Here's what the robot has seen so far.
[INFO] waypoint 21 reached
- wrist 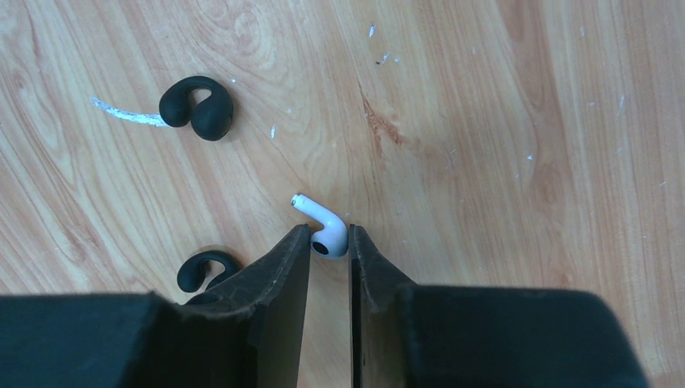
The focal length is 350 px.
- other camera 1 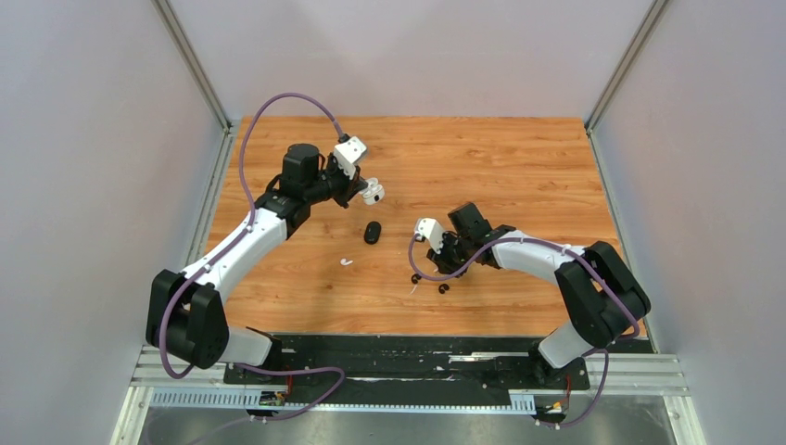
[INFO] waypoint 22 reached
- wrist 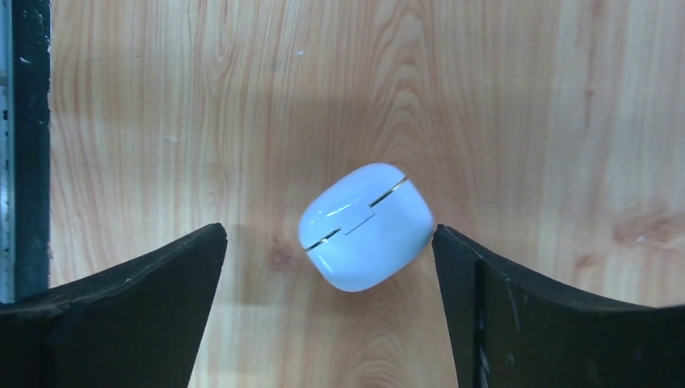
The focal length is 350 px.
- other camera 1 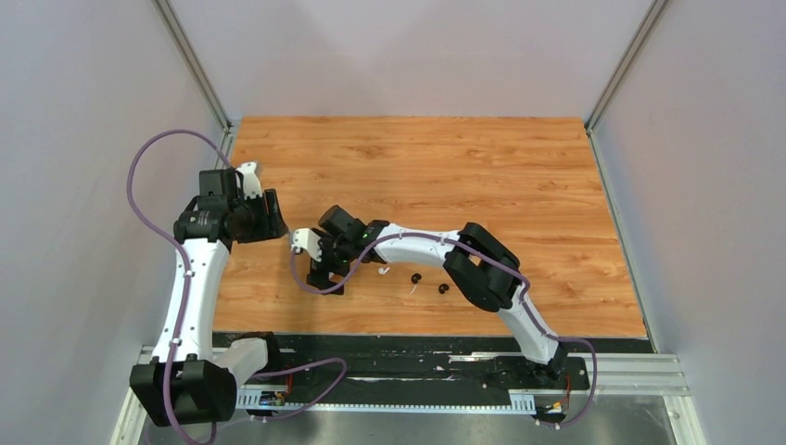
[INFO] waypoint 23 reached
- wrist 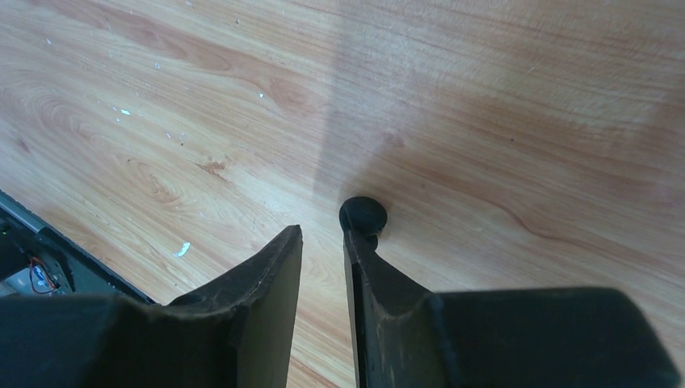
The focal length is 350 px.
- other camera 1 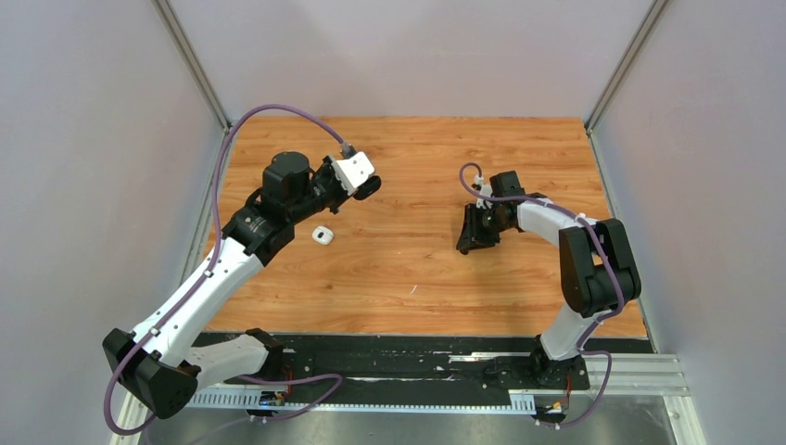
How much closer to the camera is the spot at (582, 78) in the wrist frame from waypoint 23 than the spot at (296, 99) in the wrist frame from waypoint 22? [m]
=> 0.064
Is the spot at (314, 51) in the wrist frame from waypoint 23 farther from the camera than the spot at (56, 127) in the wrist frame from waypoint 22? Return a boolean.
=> false
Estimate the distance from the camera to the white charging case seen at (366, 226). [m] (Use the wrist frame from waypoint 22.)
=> 0.134
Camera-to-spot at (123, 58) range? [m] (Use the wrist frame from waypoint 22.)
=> 0.162
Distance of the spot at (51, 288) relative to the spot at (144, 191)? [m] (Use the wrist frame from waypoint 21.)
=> 0.069
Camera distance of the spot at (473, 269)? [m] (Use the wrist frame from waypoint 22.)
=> 0.100
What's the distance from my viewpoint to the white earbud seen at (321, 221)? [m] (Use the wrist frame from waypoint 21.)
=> 0.148
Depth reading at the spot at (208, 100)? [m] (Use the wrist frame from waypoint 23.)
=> 0.173
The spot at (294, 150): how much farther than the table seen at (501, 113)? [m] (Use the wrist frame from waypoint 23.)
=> 0.050
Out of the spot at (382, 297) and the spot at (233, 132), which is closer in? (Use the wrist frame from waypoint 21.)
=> spot at (382, 297)
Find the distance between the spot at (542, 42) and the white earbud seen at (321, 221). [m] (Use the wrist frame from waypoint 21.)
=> 0.112
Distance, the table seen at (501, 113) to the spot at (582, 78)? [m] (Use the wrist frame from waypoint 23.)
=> 0.023
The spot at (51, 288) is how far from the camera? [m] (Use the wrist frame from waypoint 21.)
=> 0.159
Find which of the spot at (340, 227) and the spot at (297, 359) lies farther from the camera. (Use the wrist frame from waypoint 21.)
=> spot at (340, 227)
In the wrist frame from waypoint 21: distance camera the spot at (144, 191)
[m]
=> 0.147
